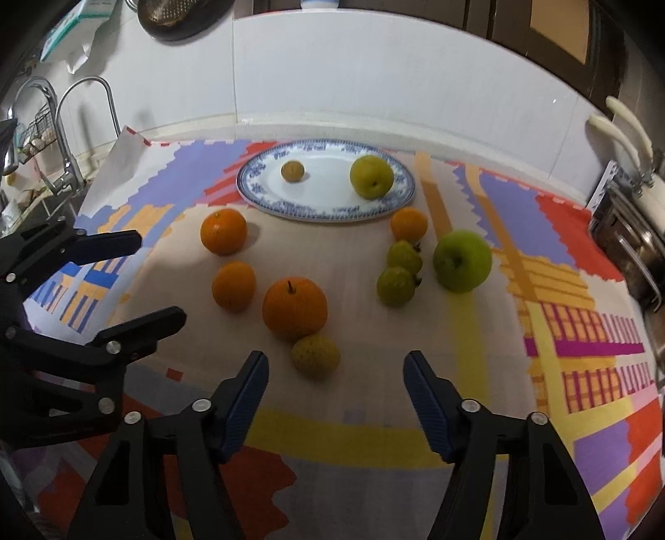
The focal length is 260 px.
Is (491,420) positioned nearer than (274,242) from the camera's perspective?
Yes

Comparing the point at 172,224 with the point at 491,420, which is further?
the point at 172,224

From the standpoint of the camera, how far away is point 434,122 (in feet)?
1.07

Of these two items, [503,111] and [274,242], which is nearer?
[274,242]

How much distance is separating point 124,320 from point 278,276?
0.466ft

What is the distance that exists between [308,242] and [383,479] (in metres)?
0.19

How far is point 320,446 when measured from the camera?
0.12 meters

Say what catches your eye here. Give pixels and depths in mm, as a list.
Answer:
- yellow-green pear (370, 175): 247 mm
- colourful patterned cloth (373, 398): 142 mm
- yellowish speckled fruit (315, 357): 138 mm
- blue-rimmed white plate (265, 196): 255 mm
- small brown fruit (294, 170): 275 mm
- white tiled wall (373, 74): 284 mm

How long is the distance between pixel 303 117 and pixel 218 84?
0.17 m

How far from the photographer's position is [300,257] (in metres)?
0.21

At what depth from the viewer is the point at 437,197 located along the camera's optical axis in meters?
0.30

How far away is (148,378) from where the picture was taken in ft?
0.44

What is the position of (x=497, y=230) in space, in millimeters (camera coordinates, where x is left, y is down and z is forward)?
(-200, -68, 267)

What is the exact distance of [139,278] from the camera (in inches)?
7.36

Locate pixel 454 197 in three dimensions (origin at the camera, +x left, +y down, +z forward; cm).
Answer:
(-15.9, -11.9, 30.4)

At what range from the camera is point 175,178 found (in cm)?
31.1

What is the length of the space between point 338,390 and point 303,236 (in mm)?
141

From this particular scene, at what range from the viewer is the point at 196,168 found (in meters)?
0.33
